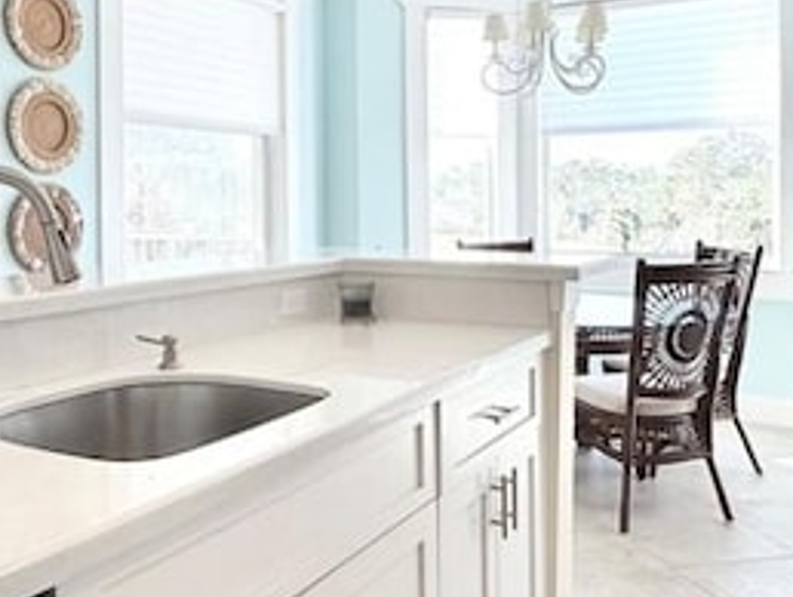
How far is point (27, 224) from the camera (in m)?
3.332
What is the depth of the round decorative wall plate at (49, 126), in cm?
345.9
